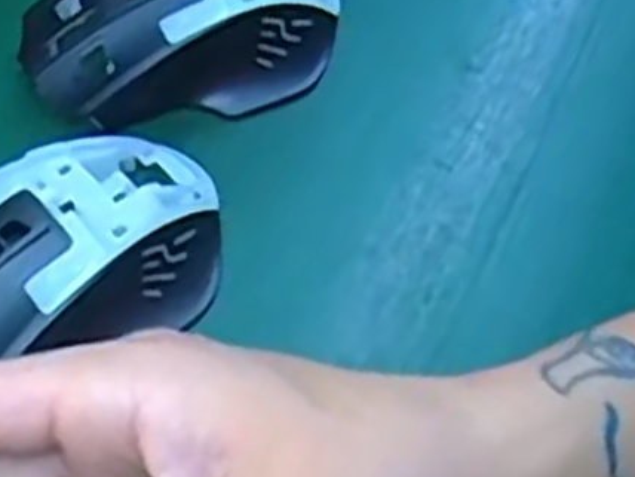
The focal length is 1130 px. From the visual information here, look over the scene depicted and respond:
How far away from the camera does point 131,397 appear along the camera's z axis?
225 millimetres

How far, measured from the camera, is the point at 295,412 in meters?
0.222

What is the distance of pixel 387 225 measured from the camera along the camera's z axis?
0.371 meters

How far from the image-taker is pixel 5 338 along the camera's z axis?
30.8cm

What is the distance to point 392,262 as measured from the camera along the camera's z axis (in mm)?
362

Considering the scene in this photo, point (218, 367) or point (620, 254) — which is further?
point (620, 254)

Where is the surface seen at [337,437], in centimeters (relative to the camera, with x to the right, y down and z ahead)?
(0.4, 3.8, 21.9)

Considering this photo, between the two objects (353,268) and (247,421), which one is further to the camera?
(353,268)

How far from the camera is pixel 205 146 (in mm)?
377

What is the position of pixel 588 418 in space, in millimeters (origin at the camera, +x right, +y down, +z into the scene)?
(56, 37, 243)

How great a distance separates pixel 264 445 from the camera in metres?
0.216

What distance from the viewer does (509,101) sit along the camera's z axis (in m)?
0.404

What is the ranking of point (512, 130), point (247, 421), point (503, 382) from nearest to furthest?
point (247, 421), point (503, 382), point (512, 130)

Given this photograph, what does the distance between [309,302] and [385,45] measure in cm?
11.3

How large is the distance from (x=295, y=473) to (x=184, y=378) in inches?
1.20

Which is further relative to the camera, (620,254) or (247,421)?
(620,254)

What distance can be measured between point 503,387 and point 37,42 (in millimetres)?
216

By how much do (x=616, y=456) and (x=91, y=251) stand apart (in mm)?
151

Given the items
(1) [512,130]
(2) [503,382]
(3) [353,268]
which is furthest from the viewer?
(1) [512,130]

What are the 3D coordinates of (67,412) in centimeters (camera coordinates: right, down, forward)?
(-5.1, 3.5, 22.8)

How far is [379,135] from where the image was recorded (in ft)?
1.285

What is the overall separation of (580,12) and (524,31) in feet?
0.088

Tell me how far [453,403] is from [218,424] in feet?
0.162
